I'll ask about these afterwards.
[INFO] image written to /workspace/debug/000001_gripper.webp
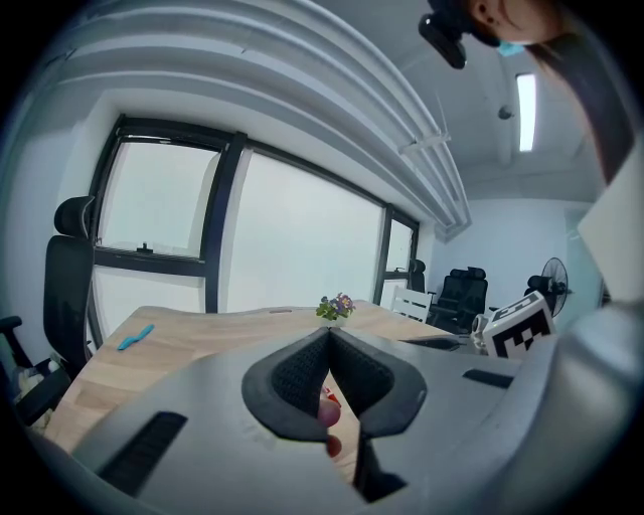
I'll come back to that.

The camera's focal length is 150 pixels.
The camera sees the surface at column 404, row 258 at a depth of 2.14 meters.
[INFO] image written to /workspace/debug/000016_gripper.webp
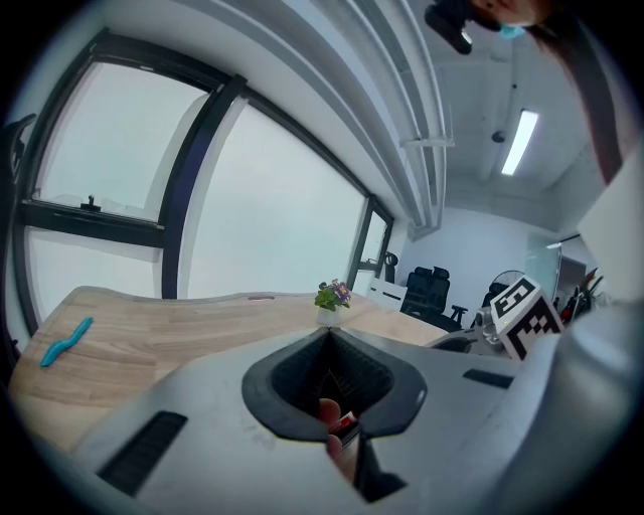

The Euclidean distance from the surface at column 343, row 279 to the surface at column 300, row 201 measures 1.06 meters.
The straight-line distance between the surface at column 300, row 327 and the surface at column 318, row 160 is 1.18 meters.
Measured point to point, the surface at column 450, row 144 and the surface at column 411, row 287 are 2.39 meters apart.
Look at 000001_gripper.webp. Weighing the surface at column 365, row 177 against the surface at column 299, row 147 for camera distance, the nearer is the surface at column 299, row 147.
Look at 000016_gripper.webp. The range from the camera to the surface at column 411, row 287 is 2.56 meters.
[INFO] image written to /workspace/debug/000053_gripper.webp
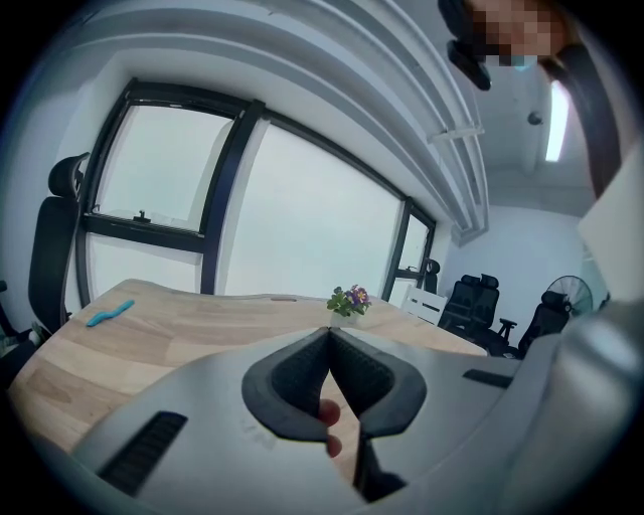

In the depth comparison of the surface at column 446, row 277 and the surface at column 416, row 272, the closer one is the surface at column 416, row 272.
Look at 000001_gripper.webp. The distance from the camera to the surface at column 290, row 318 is 0.70 meters.
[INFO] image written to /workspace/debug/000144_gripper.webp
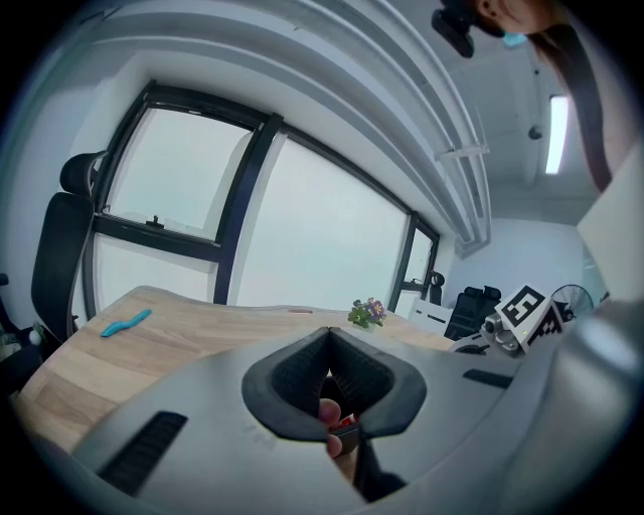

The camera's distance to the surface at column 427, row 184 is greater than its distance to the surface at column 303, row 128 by 0.42 meters.
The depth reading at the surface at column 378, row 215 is 1.39 meters.
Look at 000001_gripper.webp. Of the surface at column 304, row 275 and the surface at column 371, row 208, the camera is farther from the surface at column 371, row 208.
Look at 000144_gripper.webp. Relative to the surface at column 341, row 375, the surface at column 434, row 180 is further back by 1.15 meters.
